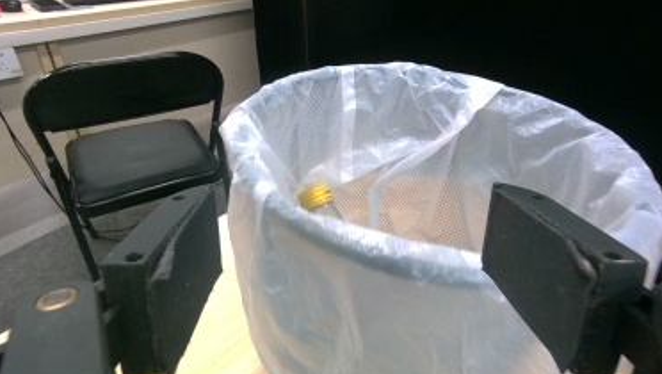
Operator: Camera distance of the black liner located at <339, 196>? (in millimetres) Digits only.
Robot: not in view
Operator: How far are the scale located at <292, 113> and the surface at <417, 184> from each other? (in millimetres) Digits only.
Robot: not found
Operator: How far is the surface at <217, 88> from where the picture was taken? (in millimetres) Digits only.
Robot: 1000
